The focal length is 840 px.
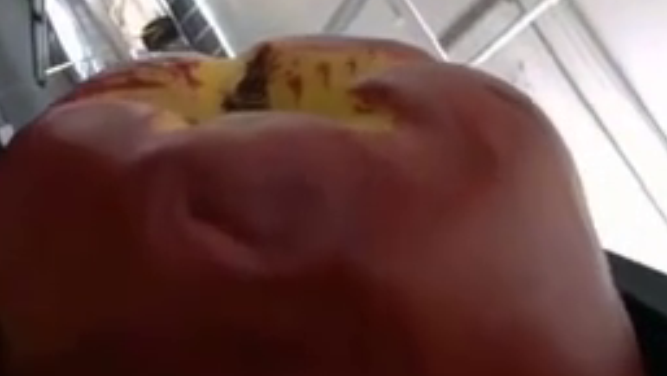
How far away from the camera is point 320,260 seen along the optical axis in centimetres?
7.3

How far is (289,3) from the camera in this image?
14.189 ft

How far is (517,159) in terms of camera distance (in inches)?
3.33

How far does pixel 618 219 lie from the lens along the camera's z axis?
10.591 ft

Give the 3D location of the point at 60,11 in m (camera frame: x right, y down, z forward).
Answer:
(-1.845, -1.194, 5.431)

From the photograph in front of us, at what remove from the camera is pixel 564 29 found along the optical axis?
119.12 inches

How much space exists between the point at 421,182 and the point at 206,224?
2.0cm

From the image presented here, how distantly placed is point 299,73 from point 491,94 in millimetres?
21

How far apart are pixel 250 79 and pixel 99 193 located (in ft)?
0.098

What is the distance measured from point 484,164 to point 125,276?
3.5cm

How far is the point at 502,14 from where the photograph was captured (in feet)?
10.657

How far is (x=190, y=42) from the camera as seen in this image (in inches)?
194.65

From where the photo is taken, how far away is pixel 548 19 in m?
3.052

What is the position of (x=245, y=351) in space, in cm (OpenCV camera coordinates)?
(-0.8, 1.3, 7.0)

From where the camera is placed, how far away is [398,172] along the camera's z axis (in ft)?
0.258

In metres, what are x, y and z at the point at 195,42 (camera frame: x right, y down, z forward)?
(-0.817, -0.859, 4.879)
